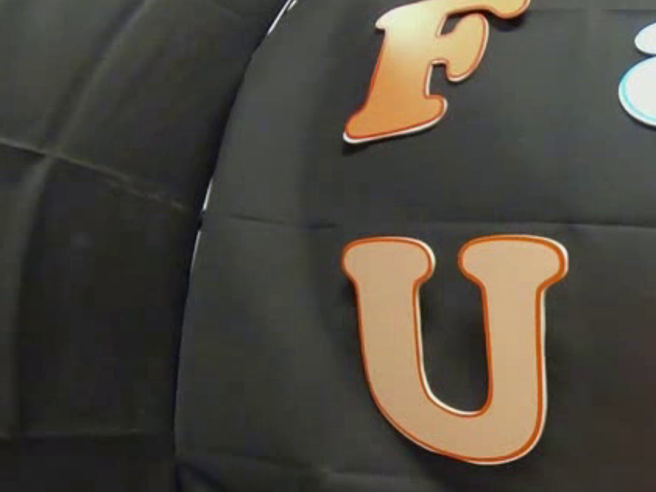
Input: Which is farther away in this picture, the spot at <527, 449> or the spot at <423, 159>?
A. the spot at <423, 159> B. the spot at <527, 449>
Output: A.
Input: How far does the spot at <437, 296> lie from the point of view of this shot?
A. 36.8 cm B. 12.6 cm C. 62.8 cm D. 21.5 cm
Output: C.
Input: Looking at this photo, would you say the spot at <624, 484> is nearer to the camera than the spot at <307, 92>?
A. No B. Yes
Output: B.
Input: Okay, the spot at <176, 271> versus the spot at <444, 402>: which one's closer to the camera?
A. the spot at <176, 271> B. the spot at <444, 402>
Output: B.
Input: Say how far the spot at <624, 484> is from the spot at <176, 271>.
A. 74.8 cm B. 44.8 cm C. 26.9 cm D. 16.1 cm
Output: A.
